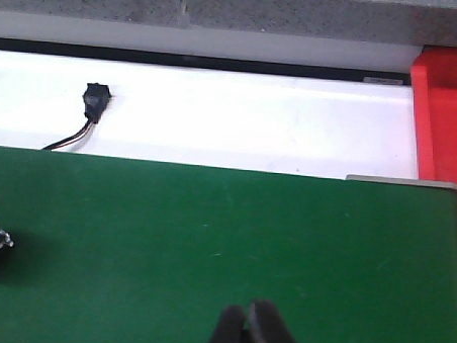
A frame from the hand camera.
[request] What's the end-to-end length of the small black connector at (97, 96) (mm)? Return JSON.
[reply] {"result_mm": 37}
[request] Could you tell me the width of the small black connector at (97, 96) (mm)? Return JSON.
[reply] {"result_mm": 22}
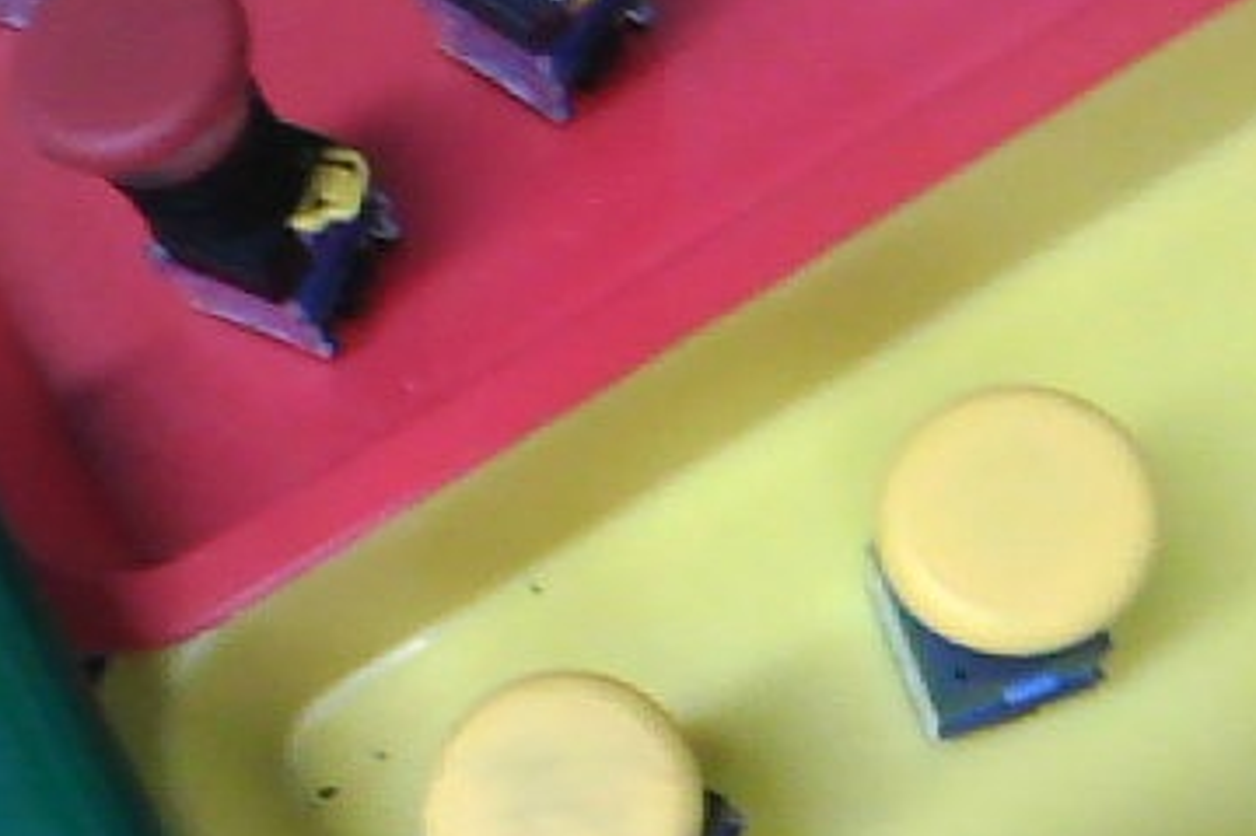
[request] Could you tell me the width of the yellow-capped button at (1019, 494) (mm)? Return JSON.
[reply] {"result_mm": 36}
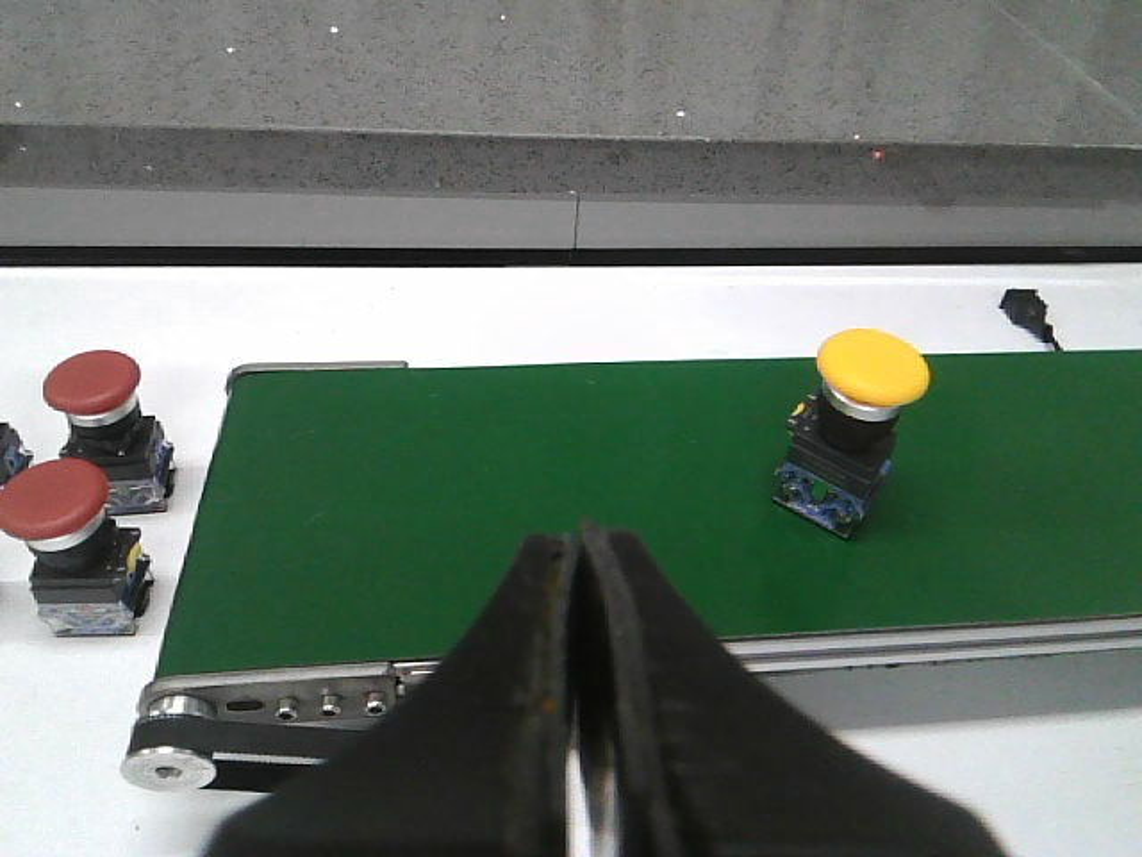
[request] Could you tell me the width of the yellow button at (866, 365) (mm)? Return JSON.
[reply] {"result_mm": 37}
